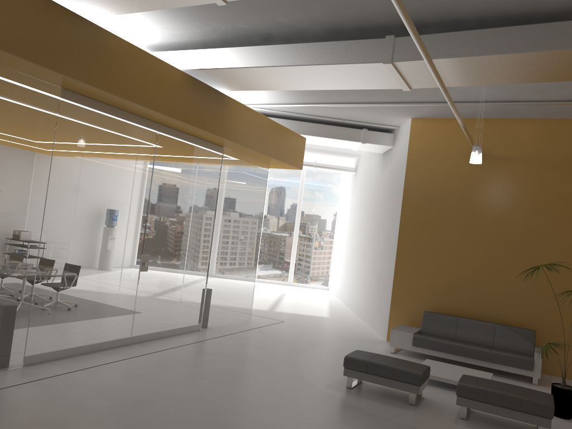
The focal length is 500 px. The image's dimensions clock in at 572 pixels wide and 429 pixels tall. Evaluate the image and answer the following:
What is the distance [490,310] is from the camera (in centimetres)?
906

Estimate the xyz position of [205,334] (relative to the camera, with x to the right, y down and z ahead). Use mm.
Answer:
(-1378, 2059, 8514)

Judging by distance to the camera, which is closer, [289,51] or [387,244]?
[289,51]

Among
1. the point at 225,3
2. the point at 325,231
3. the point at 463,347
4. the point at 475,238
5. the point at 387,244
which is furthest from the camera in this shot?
the point at 325,231

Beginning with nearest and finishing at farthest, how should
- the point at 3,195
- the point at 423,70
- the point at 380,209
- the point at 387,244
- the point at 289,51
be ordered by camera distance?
the point at 3,195, the point at 423,70, the point at 289,51, the point at 387,244, the point at 380,209

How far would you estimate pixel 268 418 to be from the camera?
505cm

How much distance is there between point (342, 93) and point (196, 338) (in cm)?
494

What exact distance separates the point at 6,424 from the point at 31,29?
3.69m

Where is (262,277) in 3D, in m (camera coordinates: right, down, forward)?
(-0.85, 2.26, 17.81)

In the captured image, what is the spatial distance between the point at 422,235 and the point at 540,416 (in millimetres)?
4704

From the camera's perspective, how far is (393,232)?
10.3 meters

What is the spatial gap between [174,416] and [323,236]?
44.1 feet

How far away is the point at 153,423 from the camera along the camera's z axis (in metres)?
4.60

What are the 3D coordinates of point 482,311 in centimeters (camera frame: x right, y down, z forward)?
(362, 178, 911)

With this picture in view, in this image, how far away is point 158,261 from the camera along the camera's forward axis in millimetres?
7639

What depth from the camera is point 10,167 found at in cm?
537

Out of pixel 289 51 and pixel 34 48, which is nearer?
pixel 34 48

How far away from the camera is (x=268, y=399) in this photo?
18.5ft

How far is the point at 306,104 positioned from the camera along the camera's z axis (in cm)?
986

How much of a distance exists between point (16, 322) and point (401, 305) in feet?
22.3

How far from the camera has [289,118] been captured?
1132 centimetres

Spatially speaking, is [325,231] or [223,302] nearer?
[223,302]

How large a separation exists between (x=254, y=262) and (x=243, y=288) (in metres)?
0.62
